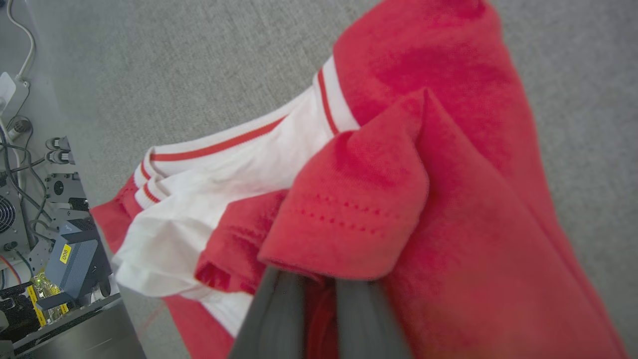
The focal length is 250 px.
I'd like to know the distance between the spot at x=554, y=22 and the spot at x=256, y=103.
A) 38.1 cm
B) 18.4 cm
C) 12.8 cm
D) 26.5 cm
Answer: C
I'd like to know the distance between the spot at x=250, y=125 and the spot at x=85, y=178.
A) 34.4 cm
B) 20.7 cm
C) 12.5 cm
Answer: C
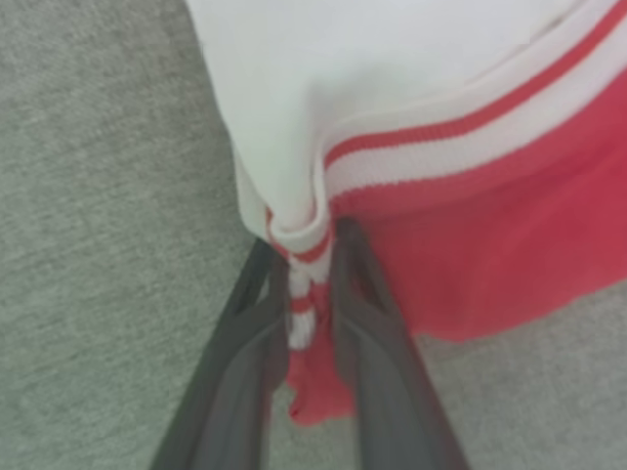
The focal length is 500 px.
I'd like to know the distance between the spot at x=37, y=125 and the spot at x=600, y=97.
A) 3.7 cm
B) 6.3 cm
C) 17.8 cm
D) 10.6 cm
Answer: D
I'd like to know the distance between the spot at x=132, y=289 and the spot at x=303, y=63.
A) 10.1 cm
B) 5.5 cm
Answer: B
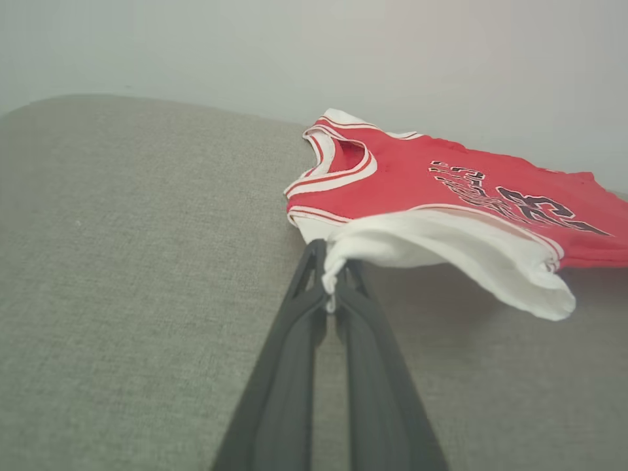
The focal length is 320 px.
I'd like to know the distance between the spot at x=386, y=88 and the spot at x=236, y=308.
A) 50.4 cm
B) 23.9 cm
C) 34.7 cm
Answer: A
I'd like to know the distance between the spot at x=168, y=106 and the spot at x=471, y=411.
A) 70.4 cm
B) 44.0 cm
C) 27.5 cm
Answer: B
